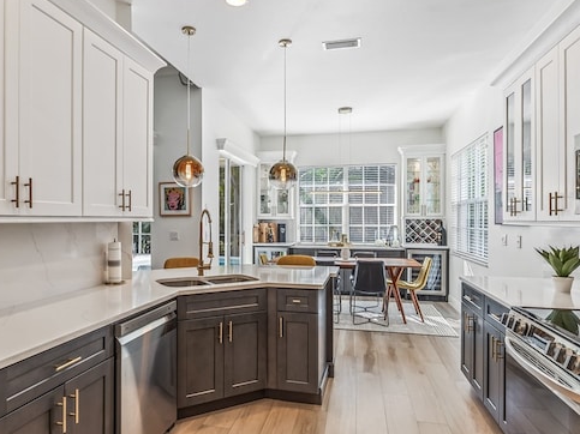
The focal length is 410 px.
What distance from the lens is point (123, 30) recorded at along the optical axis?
2.34 metres

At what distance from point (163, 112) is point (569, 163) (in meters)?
4.03

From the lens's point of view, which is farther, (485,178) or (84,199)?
(485,178)

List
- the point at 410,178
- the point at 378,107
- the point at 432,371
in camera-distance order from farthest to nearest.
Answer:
the point at 410,178
the point at 378,107
the point at 432,371

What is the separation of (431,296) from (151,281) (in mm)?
5163

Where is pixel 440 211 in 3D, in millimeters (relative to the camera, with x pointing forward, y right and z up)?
(6966, 2450, 89)

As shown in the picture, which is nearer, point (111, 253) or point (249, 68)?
point (111, 253)

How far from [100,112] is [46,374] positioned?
1458 mm

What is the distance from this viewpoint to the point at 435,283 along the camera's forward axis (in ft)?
22.3

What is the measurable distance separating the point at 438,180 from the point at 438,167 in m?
0.22

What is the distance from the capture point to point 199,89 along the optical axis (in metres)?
4.79

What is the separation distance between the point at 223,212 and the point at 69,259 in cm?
358

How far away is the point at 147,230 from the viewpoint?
529 centimetres

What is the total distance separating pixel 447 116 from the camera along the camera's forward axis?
658 cm

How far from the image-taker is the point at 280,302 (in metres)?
2.90

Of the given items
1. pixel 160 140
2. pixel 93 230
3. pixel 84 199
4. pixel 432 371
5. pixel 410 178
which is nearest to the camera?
pixel 84 199

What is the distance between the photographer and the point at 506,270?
4.21m

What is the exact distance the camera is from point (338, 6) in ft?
9.89

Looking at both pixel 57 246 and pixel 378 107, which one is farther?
pixel 378 107

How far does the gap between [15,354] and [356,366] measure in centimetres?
304

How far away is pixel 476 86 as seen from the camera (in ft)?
16.7

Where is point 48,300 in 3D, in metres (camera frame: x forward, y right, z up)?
(2.12, -1.33, -0.46)

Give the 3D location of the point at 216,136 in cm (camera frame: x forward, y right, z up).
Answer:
(537, -98, 108)
